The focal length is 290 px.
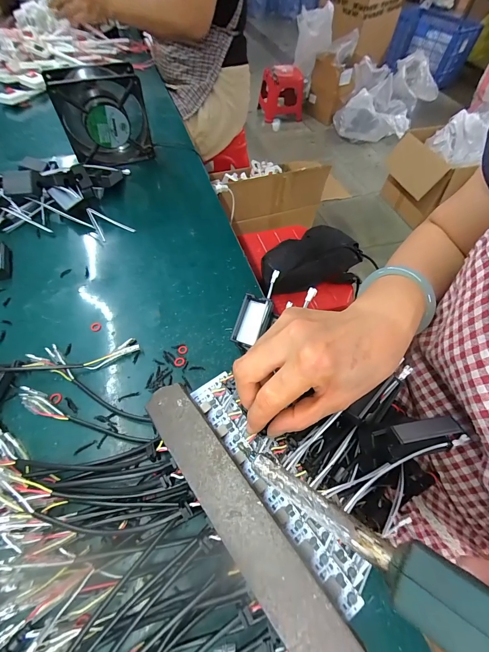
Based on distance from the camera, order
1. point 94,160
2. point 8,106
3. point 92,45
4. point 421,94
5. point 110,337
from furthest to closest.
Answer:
point 421,94, point 92,45, point 8,106, point 94,160, point 110,337

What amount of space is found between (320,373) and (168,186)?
44.0 cm

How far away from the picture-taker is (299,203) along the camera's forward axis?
1.000 metres

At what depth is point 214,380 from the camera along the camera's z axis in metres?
0.265

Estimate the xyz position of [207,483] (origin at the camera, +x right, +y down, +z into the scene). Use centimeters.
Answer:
(-2.6, 11.0, 20.1)

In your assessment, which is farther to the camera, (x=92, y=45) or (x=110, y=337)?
(x=92, y=45)

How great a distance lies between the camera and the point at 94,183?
0.417 m

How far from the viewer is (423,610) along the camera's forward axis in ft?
0.353

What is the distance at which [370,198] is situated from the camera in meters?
1.606

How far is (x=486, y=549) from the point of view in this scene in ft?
0.804

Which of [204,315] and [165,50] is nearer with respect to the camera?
[204,315]

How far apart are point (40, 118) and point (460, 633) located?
2.757 ft

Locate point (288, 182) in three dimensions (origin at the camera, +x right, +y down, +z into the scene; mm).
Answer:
(140, -453, 903)

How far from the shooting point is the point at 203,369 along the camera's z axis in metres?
0.297

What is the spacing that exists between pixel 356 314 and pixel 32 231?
1.400 feet

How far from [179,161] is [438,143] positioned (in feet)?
4.785

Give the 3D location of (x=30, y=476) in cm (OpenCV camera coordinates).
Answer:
(-17.1, 12.0, 22.8)

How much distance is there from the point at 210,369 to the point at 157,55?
3.697 ft

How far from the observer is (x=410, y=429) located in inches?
8.33

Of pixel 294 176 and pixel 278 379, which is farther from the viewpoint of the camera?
pixel 294 176

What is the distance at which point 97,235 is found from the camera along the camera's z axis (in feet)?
1.275

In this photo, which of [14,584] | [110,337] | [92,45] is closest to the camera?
[14,584]

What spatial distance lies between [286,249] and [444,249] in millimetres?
360
